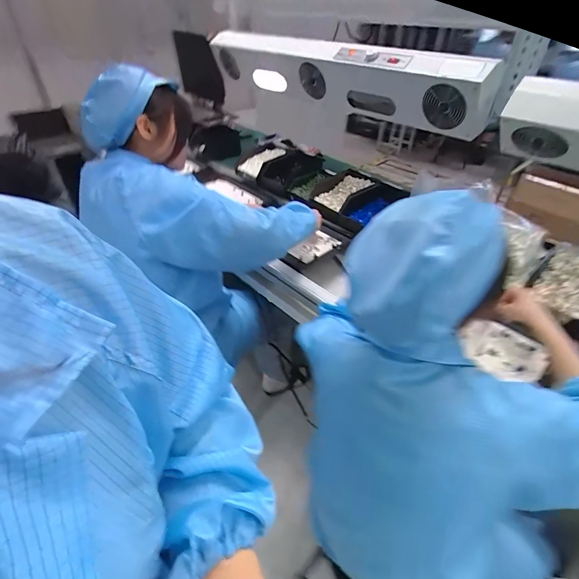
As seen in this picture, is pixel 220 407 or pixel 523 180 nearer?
pixel 220 407

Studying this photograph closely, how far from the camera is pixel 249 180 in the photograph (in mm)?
1359

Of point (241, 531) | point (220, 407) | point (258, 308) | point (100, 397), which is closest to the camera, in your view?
point (100, 397)

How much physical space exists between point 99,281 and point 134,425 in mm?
92

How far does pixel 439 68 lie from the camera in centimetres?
69.2

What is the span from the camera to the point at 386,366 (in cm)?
48.2

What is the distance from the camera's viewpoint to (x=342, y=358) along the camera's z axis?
555 millimetres

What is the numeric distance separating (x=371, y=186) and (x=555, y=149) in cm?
51.3

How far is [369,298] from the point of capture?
0.427 meters

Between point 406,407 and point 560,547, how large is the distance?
0.622m

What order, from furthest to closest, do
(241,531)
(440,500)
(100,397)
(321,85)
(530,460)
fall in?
(321,85)
(440,500)
(530,460)
(241,531)
(100,397)

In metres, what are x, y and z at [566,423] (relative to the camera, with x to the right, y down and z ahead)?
(0.354, 0.171, 0.433)

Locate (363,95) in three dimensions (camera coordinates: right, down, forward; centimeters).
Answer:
(19.5, -51.5, 89.9)

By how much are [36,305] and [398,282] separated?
0.342 m

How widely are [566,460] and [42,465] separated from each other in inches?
21.82

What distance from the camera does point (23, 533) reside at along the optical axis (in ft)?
0.472

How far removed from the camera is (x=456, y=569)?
1.559 ft

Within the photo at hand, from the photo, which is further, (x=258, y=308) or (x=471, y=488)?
(x=258, y=308)

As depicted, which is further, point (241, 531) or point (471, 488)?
point (471, 488)

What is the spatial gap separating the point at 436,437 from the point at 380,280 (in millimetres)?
227

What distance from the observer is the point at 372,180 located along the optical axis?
3.835ft

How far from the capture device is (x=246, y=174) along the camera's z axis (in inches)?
53.09

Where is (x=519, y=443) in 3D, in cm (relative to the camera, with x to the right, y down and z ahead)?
(28.9, 19.4, 42.7)
